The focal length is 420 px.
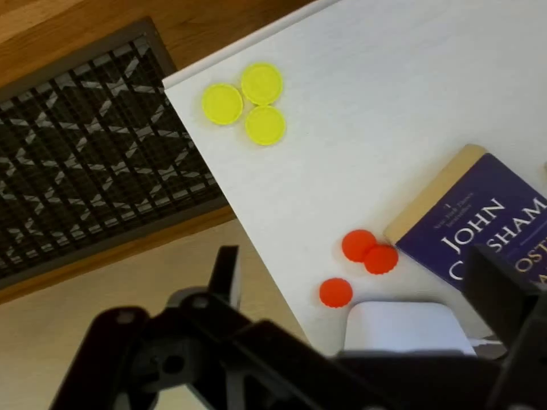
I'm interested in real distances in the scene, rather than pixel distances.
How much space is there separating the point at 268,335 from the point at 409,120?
0.927 feet

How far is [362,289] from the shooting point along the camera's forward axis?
0.405 m

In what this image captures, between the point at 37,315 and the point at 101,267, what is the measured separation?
19.8cm

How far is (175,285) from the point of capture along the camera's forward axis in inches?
38.09

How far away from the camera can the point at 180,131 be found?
1.022 meters

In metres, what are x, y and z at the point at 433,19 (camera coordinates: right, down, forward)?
(0.116, -0.134, 0.302)

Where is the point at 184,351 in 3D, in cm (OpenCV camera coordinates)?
(-2.4, 4.0, 11.3)

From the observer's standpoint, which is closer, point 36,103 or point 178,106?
point 178,106

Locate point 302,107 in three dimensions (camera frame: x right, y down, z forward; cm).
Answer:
(2.3, -7.7, 33.2)

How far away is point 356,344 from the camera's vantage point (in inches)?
14.59

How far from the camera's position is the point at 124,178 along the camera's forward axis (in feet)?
3.555

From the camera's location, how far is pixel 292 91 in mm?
327

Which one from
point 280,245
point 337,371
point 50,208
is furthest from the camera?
point 50,208

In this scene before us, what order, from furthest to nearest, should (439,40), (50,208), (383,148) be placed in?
(50,208)
(383,148)
(439,40)

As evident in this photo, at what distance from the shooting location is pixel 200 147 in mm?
349

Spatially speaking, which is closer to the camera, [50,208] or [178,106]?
[178,106]

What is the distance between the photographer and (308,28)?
1.007 ft

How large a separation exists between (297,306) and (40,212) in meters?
0.975

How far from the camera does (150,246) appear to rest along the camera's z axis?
1143 mm

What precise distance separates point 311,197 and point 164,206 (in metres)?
0.815

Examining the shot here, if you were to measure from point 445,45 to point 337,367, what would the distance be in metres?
0.296

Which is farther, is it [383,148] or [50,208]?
[50,208]

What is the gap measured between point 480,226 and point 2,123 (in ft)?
3.583
